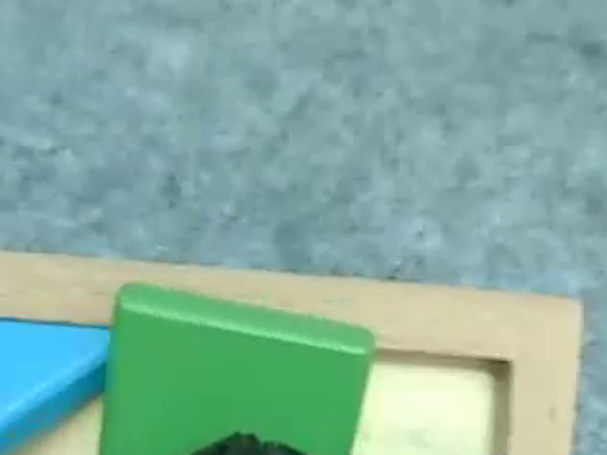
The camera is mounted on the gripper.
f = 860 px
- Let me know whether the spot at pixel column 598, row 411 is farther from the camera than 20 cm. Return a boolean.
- false
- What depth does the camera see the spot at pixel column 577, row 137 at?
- 13 cm
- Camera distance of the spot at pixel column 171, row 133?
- 14 cm
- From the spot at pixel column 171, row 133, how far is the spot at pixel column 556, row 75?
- 6 cm
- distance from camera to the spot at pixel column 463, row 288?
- 13 cm
